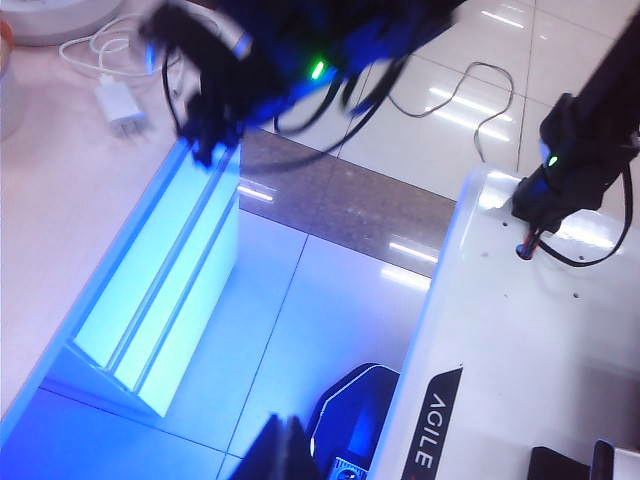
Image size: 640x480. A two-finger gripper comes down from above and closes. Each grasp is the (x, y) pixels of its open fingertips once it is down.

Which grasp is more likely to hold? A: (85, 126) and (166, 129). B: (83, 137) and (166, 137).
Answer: A

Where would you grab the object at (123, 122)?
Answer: [[91, 116], [142, 99]]

